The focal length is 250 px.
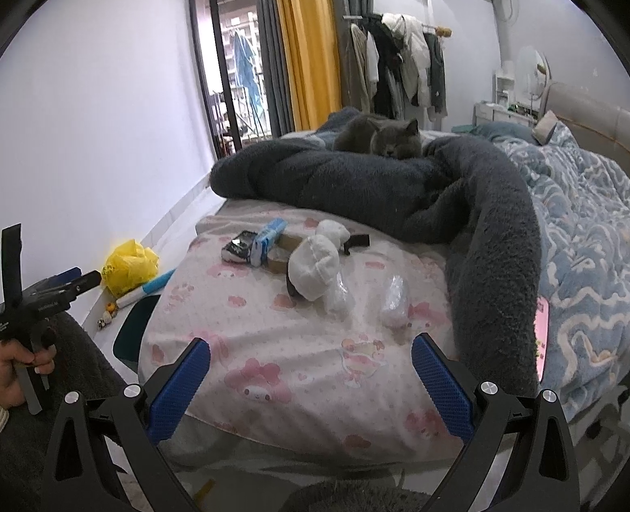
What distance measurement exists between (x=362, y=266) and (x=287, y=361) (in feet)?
0.592

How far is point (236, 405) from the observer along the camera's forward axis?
0.732 ft

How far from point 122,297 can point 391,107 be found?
2212mm

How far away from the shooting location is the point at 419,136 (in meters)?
0.446

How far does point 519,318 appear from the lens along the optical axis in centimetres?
14.9

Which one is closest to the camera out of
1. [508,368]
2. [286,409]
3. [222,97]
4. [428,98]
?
[508,368]

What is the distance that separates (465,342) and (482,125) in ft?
5.233

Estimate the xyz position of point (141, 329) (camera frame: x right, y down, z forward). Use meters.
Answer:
(-0.501, 0.209, 0.569)

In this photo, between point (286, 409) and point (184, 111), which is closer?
point (286, 409)

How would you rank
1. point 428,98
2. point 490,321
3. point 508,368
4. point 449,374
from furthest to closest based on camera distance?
point 428,98 > point 490,321 > point 508,368 > point 449,374

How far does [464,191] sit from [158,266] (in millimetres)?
1405

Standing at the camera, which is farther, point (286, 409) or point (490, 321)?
point (286, 409)

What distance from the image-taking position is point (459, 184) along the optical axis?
0.322m

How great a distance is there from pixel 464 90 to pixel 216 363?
8.797 ft

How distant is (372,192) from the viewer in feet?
1.374

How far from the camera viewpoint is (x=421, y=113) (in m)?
1.917

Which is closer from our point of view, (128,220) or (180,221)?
(128,220)

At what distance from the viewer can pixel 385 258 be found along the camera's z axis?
370mm

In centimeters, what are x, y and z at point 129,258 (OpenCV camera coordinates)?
(-92.4, 0.3, 99.7)

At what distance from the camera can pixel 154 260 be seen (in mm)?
1156

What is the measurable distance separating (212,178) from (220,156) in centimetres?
216.1

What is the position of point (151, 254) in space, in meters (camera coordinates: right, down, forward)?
(-0.904, -0.014, 1.172)

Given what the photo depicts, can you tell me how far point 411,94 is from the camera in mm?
1710
